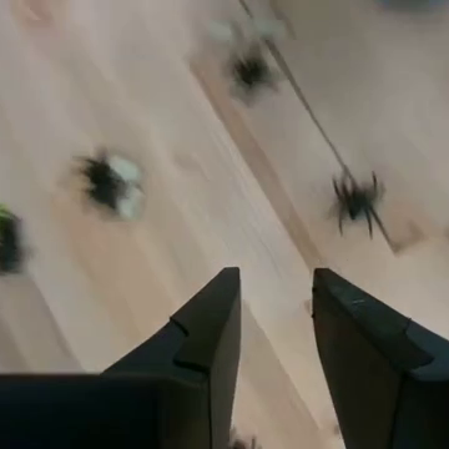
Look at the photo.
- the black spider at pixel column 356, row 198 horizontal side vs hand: Right
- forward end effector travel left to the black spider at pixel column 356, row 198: 107 mm
